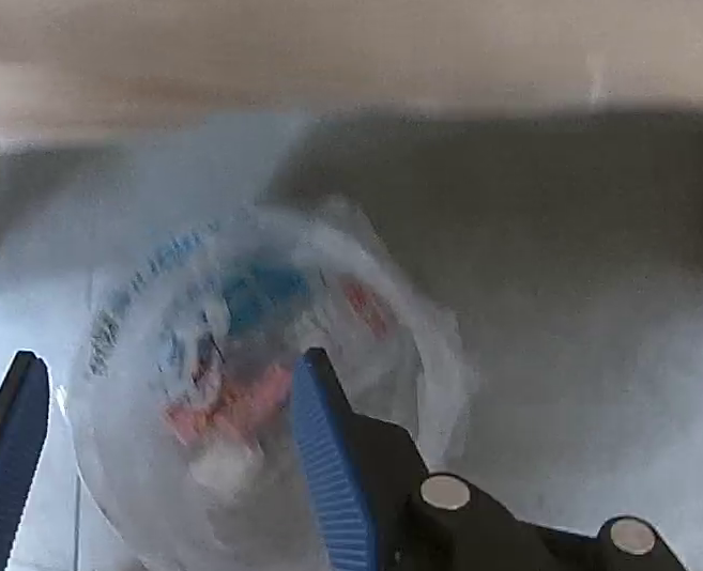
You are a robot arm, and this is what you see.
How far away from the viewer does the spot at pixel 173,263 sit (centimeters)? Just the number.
43.8

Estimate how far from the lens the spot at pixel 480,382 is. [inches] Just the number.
20.7

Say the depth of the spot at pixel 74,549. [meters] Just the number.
0.560

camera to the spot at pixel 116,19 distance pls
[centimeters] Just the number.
17.6

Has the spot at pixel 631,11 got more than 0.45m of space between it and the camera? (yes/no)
no

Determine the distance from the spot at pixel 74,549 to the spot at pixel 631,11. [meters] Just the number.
0.615

